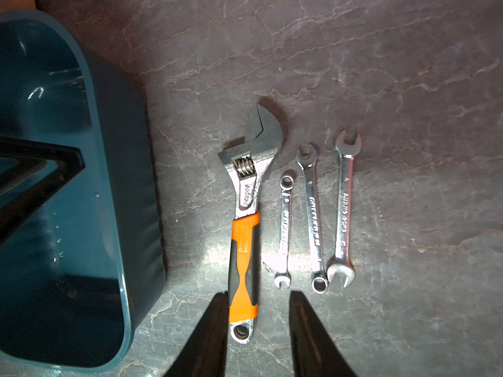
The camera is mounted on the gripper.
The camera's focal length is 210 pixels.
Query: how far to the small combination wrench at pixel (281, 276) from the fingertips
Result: About 0.106 m from the small combination wrench at pixel (281, 276).
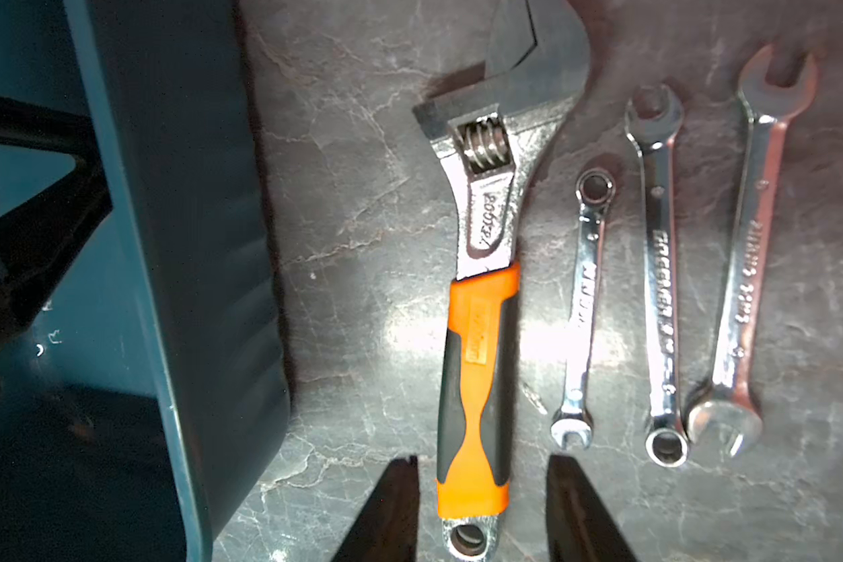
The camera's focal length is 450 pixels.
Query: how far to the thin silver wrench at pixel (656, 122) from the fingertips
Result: About 0.106 m from the thin silver wrench at pixel (656, 122).
